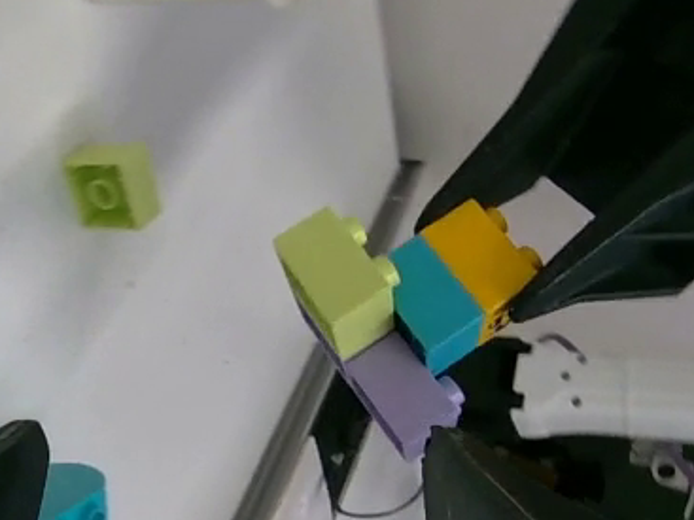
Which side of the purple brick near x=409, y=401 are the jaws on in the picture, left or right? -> left
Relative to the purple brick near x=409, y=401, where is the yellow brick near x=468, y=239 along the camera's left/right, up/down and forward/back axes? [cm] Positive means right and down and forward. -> (1.6, -4.7, -0.5)
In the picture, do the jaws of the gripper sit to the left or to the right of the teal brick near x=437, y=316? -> left
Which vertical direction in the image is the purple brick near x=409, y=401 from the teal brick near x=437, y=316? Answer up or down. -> down
